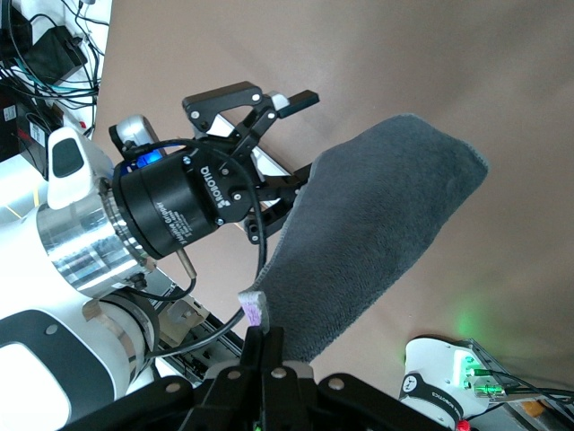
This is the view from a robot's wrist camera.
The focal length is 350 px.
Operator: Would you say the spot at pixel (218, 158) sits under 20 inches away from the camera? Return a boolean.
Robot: True
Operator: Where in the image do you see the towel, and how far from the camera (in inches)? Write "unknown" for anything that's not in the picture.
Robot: (377, 233), 8 inches
